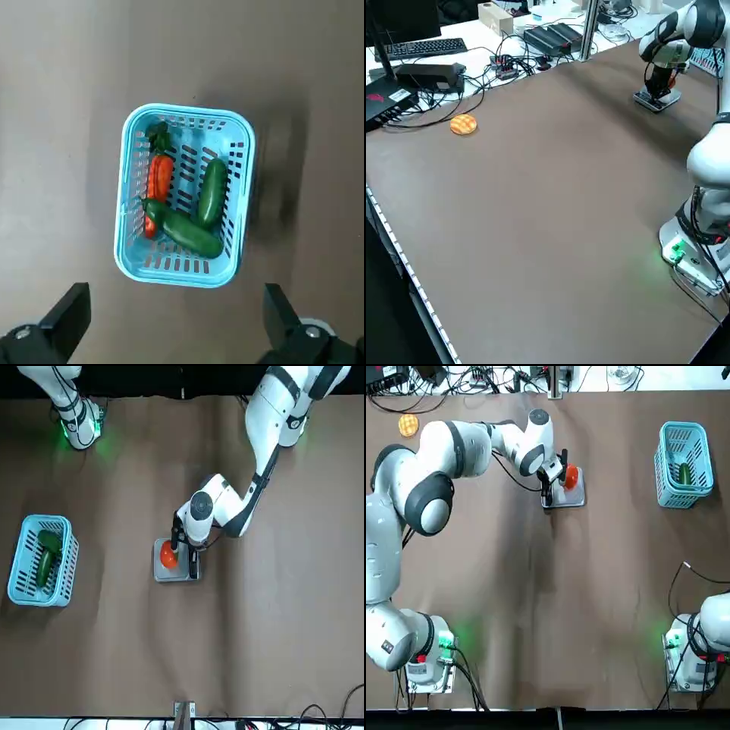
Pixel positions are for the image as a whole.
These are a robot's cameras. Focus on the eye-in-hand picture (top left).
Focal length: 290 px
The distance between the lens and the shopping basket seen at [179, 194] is 598mm.
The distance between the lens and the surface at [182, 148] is 587mm.
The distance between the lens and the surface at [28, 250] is 627mm.
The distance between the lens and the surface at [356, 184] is 583mm.
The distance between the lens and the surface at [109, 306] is 635mm.
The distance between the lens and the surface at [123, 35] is 566mm.
